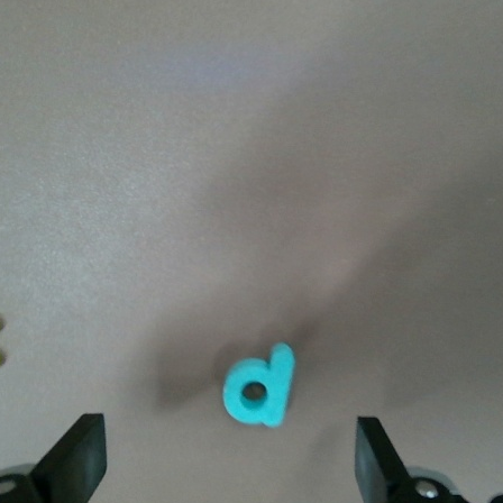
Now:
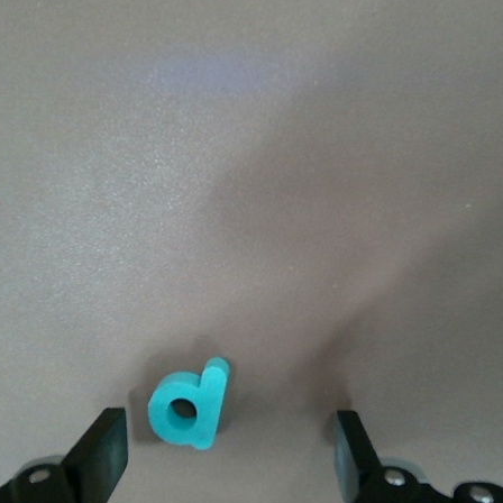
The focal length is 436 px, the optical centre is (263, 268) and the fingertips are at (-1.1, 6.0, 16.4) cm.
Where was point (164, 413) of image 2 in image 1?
[238, 396]
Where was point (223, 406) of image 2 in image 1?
[291, 386]
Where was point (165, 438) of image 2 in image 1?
[239, 418]
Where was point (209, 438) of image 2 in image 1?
[279, 415]
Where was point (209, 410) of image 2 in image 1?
[278, 390]
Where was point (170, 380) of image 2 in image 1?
[241, 365]
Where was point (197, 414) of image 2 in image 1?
[267, 395]
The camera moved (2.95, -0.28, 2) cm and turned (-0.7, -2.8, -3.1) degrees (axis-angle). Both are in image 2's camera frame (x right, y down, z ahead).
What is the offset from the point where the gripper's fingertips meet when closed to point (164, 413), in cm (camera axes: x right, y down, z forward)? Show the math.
Same point in image 1: (238, 396)
Lens distortion: small
Without the rotation = (238, 396) rotated by (0.7, 2.8, 3.1) degrees = (253, 389)
Parallax in x = 253 - 164 = 89 px
Pixels from centre = 253 - 263 = -10 px
Depth = (focal length * move right - pixels from centre * move ahead) / parallax = (436 * 2.95 - (-10) * 2) / 89 = (1286.2 - (-20)) / 89 = 1306.2 / 89 = 14.7 cm
Right of the camera = (x - centre x) * depth / focal length = (164 - 263) * 14.7 / 436 = -3.3 cm
Down from the camera = (y - centre y) * depth / focal length = (413 - 268) * 14.7 / 436 = 4.9 cm
Offset = (right, down, depth) - fingertips = (-3.3, 4.9, 14.7) - (-1.1, 6.0, 16.4) = (-2.2, -1.1, -1.7) cm
Would closing now pinch that exact spot? maybe
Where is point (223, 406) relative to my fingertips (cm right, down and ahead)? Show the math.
Same point in image 1: (291, 386)
Lens distortion: small
Without the rotation = (291, 386) rotated by (0.7, 2.8, 3.1) degrees = (306, 383)
Parallax in x = 306 - 223 = 83 px
Pixels from centre = 306 - 263 = 43 px
Depth = (focal length * move right - pixels from centre * move ahead) / parallax = (436 * 2.95 - 43 * 2) / 83 = (1286.2 - 86) / 83 = 1200.2 / 83 = 14.5 cm
Right of the camera = (x - centre x) * depth / focal length = (223 - 263) * 14.5 / 436 = -1.3 cm
Down from the camera = (y - centre y) * depth / focal length = (406 - 268) * 14.5 / 436 = 4.6 cm
Offset = (right, down, depth) - fingertips = (-1.3, 4.6, 14.5) - (-1.1, 6.0, 16.4) = (-0.2, -1.4, -1.9) cm
Would closing now pinch that exact spot? maybe
